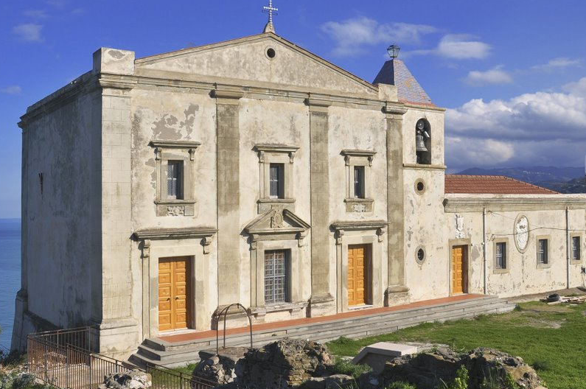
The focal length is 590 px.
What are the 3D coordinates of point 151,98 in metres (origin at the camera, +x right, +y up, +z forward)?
(-4.05, 2.75, 16.74)

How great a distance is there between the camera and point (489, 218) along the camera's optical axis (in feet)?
81.9

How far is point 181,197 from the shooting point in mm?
17295

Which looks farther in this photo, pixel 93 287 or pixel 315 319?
pixel 315 319

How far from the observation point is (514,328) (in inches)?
760

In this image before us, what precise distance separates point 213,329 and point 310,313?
11.7ft

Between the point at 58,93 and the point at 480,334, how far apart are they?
1514cm

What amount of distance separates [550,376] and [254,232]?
9059 mm

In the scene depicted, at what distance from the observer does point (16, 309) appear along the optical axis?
22.5m

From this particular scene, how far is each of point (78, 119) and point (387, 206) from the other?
11.0 metres

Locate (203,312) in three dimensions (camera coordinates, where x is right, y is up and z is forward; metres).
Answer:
(-2.67, -3.48, 17.33)

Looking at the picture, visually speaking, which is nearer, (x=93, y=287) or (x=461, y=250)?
(x=93, y=287)

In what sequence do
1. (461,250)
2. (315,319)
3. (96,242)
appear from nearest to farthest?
(96,242)
(315,319)
(461,250)

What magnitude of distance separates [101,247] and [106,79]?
4.56 meters

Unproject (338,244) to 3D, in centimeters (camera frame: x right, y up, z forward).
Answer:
(156, -173, 2022)

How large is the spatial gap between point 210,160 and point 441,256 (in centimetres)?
1061

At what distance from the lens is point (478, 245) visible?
24.6 m

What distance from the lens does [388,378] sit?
919cm

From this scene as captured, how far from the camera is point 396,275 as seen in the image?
853 inches

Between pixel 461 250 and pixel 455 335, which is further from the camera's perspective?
pixel 461 250

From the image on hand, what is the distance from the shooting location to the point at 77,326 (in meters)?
17.1

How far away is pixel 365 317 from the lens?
63.0ft

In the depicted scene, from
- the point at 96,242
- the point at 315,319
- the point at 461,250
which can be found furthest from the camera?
the point at 461,250
